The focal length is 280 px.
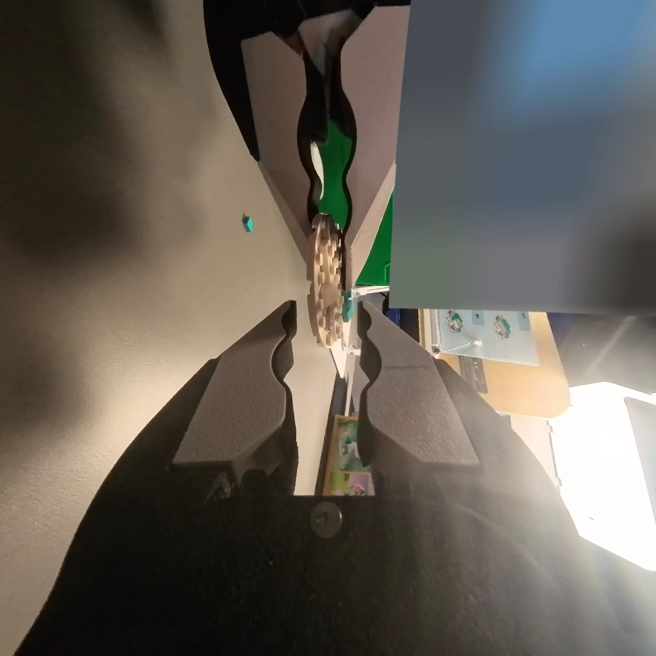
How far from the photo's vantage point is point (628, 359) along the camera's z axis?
2684mm

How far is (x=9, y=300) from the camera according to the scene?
3.04 inches

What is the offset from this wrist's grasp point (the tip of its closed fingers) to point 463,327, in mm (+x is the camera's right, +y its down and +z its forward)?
(232, 13, 319)

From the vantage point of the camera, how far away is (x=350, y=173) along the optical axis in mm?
112

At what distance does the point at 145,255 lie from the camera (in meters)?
0.12

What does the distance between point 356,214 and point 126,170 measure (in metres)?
0.09

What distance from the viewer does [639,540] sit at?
333 millimetres

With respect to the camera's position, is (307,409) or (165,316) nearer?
(165,316)

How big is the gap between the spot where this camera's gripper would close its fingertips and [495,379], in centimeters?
40.1

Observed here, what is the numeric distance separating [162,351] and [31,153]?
7.8 cm

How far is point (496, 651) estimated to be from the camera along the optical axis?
0.04m

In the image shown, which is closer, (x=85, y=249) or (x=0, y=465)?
(x=0, y=465)

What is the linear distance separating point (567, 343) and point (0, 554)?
2199 mm

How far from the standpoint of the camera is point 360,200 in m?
0.12

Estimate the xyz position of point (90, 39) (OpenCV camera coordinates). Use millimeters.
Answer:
(-84, -102, 97)

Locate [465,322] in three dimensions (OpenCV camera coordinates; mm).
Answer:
(239, -10, 477)

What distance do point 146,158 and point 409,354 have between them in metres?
0.14

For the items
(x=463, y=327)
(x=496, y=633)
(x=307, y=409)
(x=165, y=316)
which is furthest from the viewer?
(x=463, y=327)

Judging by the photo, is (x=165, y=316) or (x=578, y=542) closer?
(x=578, y=542)

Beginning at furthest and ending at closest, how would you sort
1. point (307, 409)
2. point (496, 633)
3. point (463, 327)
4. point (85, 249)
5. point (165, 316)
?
point (463, 327)
point (307, 409)
point (165, 316)
point (85, 249)
point (496, 633)

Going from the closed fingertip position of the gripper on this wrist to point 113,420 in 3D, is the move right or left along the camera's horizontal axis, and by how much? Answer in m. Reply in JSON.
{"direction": "left", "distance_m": 0.082}

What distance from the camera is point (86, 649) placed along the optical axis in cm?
3.7

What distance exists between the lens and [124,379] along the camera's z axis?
0.361ft

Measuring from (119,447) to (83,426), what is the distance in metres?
0.02

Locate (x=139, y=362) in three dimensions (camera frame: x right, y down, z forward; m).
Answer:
(-0.080, 0.015, 0.116)

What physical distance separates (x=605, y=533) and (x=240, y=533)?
61.1cm

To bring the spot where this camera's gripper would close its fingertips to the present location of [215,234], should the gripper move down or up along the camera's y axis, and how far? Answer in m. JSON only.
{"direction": "up", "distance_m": 0.043}
